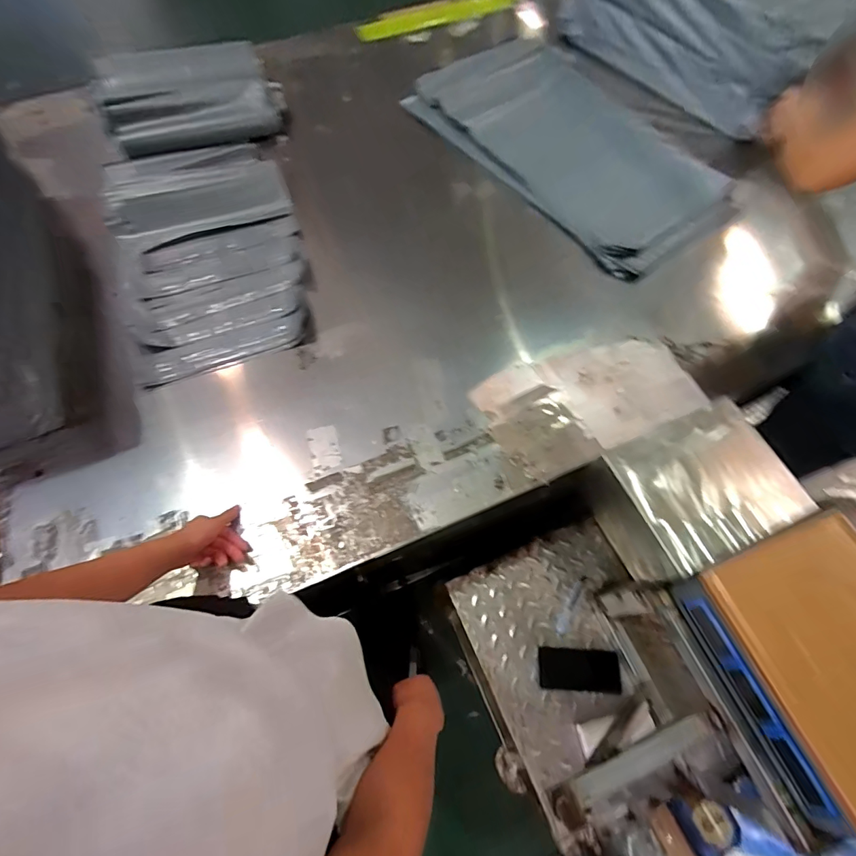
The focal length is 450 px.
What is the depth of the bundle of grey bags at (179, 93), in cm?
103.9
